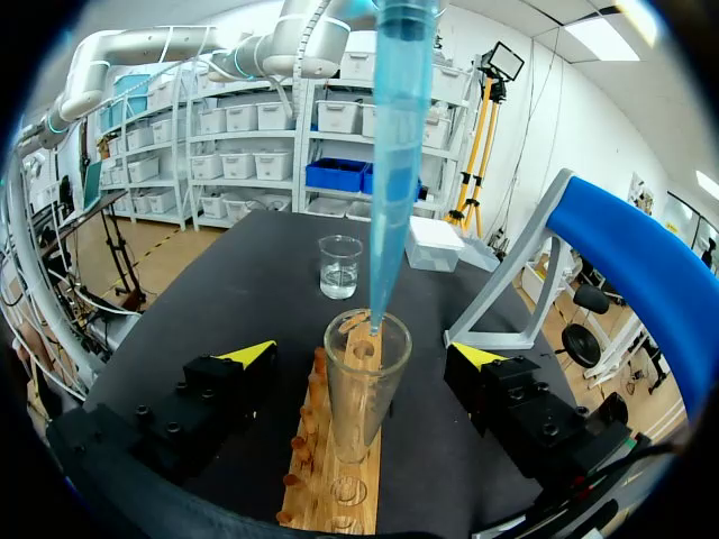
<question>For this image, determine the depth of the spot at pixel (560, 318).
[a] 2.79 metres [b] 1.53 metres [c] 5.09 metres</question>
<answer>b</answer>
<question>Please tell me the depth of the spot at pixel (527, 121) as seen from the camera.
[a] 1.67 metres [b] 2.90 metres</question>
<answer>a</answer>
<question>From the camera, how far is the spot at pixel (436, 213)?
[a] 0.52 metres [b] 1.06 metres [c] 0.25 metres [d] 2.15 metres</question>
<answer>d</answer>
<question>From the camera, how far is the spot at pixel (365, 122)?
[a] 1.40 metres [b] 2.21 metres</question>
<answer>a</answer>
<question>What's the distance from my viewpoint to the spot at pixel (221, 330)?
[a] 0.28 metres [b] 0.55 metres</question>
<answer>a</answer>
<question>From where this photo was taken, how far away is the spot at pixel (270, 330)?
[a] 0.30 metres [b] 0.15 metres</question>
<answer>a</answer>
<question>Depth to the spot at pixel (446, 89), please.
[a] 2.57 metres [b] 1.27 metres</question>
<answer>b</answer>
